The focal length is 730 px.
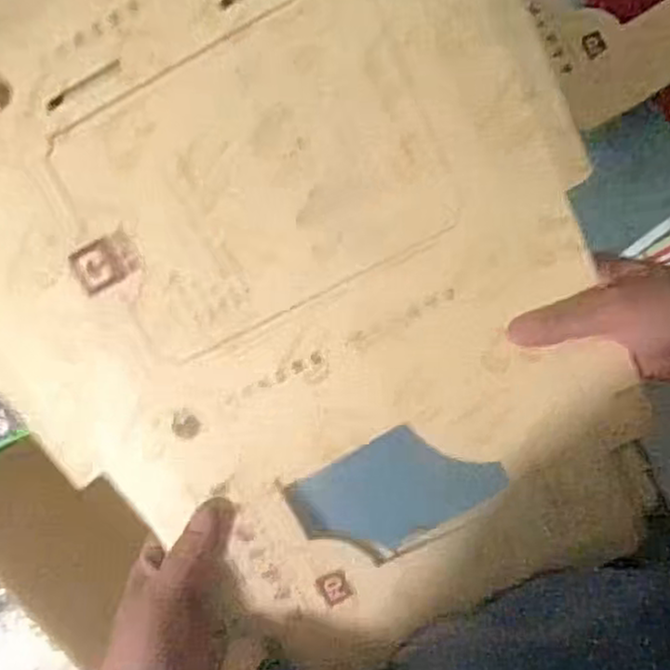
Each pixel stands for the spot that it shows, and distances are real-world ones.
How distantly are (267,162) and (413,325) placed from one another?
124 millimetres

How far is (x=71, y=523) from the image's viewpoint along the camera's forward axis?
1.05m

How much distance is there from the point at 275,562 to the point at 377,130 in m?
0.27

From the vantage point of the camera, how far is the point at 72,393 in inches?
18.44

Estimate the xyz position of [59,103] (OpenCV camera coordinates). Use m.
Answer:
(-0.151, -0.125, 0.445)

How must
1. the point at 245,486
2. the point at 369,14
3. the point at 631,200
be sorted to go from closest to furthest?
the point at 369,14 → the point at 245,486 → the point at 631,200

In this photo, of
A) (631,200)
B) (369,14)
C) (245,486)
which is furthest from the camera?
(631,200)

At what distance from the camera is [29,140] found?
450mm

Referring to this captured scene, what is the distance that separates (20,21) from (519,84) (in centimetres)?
27.6

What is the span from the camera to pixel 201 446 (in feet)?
1.51

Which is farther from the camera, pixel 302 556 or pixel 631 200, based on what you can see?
pixel 631 200

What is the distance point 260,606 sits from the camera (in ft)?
1.55

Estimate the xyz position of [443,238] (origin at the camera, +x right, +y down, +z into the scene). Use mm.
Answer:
(65, -54, 431)

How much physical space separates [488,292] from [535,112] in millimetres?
102

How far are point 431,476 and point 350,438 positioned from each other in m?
0.06

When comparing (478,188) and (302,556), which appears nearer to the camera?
(478,188)

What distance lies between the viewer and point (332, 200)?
43.4 cm

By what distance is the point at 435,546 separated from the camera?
464mm

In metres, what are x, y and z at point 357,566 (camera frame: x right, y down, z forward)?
(0.016, 0.155, 0.467)

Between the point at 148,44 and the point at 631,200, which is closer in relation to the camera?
the point at 148,44

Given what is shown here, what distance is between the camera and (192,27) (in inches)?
17.10

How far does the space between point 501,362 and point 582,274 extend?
0.230ft

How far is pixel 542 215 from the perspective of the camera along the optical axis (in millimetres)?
422
